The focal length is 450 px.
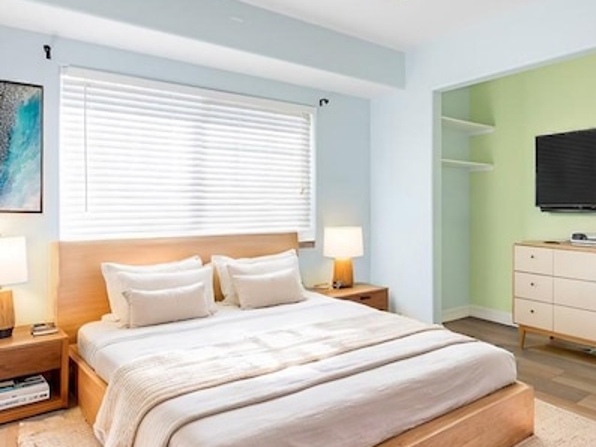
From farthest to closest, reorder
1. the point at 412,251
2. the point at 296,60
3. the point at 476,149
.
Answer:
the point at 476,149 → the point at 412,251 → the point at 296,60

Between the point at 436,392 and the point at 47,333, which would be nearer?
the point at 436,392

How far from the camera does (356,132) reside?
4533mm

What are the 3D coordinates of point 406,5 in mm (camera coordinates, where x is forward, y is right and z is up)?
(3190, 797, 1604)

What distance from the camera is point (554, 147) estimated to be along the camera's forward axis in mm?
3992

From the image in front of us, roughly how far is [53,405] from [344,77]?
3.09 metres

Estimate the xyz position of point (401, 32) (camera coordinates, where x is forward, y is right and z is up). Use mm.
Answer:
(3702, 884, 1626)

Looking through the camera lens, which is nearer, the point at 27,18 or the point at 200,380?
the point at 200,380

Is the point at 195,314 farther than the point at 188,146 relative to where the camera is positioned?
No

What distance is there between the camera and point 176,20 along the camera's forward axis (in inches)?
120

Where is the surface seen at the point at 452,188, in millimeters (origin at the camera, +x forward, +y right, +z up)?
(4875, 1738, 396)

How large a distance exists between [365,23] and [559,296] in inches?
109

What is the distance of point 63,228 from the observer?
3296 mm

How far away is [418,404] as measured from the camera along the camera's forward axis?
199 centimetres

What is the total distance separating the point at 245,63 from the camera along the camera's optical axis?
360 centimetres

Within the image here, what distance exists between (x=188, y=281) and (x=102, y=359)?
76cm

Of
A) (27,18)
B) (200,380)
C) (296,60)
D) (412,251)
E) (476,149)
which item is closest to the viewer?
(200,380)

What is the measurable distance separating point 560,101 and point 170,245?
372cm

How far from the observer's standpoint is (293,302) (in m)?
3.46

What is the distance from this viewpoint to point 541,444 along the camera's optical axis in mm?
2302

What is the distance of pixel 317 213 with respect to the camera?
14.1 feet

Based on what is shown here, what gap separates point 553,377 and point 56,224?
3.67m

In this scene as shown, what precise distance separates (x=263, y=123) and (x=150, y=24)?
1278mm
